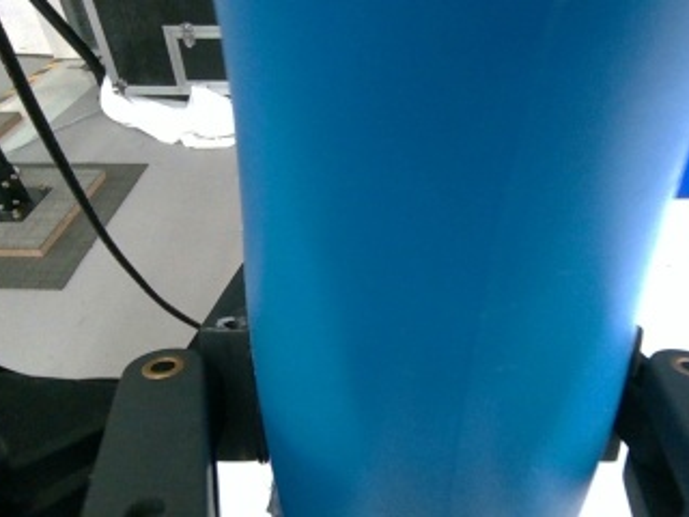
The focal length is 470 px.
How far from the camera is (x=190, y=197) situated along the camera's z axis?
148.4 centimetres

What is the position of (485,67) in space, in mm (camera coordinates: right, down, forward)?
(12, -16, 39)

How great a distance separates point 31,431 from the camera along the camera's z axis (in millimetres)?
288

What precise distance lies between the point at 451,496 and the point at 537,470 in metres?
0.012

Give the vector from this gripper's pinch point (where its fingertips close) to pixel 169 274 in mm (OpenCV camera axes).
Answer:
(-467, 35, 1113)

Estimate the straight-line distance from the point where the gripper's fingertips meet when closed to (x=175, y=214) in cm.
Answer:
141.7

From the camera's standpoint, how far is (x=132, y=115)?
183.8cm

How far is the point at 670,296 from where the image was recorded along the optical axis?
0.222m

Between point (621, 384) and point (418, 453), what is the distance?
0.112ft

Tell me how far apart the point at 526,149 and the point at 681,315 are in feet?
0.736

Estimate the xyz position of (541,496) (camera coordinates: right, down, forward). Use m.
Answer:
(0.028, 0.034, 0.066)

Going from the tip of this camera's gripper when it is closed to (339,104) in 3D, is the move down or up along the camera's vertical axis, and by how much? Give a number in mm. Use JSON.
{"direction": "up", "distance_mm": 21}

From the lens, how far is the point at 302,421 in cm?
6.5

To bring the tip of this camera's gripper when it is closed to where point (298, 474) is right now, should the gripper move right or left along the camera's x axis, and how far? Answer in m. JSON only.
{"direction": "left", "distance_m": 0.018}

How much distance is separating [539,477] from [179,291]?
1.199 metres

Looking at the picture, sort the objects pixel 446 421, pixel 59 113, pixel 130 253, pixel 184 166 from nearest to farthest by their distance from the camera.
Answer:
pixel 446 421, pixel 130 253, pixel 184 166, pixel 59 113

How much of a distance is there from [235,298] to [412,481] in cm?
5.2

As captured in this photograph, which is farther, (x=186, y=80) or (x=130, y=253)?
(x=186, y=80)

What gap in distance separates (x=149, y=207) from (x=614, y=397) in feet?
5.037

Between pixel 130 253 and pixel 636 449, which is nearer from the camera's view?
pixel 636 449

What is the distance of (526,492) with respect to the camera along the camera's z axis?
0.213 ft

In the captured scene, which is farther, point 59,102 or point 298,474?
point 59,102

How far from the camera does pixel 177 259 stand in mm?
1267

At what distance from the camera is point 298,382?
63 millimetres

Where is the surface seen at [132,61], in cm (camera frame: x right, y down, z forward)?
(-80.6, -75.1, 178.8)

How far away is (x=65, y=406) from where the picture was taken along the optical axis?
0.310 meters

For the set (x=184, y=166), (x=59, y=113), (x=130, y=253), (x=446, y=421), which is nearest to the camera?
(x=446, y=421)
